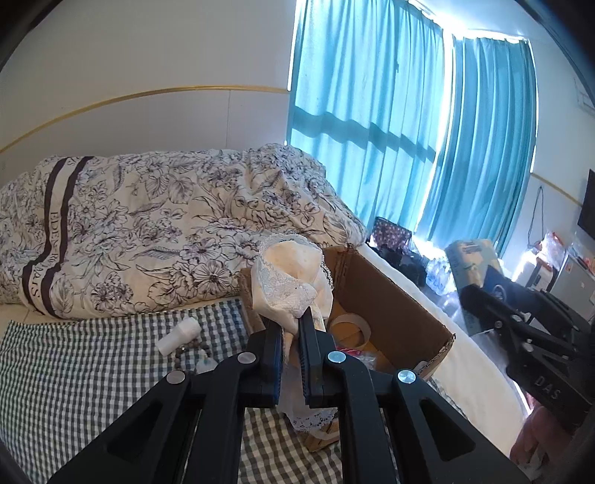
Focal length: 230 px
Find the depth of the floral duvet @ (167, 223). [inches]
22.3
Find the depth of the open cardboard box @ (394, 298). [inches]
13.8
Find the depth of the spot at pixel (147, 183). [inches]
24.2
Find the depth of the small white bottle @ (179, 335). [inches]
15.0
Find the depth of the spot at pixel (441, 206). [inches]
72.4
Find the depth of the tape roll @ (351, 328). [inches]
17.5
